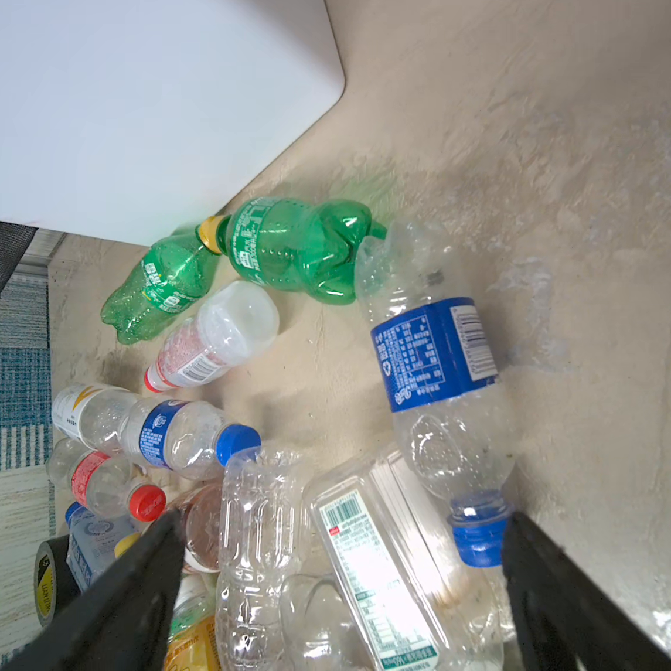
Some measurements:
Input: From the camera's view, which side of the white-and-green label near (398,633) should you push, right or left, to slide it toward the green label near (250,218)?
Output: Right
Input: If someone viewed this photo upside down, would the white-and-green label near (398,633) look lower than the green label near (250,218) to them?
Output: No
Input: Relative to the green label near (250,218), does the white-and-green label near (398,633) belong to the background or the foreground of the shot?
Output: The foreground
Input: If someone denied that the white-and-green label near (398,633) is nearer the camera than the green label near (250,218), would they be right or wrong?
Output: Wrong
